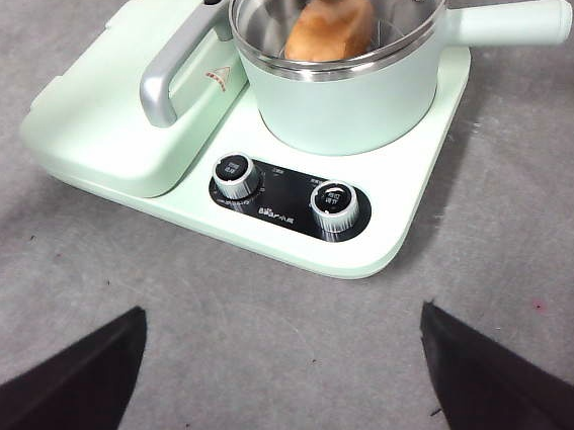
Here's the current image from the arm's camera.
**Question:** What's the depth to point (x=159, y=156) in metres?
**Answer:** 0.361 m

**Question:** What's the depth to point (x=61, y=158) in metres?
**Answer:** 0.387 m

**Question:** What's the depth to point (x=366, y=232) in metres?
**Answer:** 0.324 m

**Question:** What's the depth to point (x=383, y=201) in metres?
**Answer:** 0.335 m

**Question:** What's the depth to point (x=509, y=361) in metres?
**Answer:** 0.090 m

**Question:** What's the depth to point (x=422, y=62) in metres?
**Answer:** 0.314 m

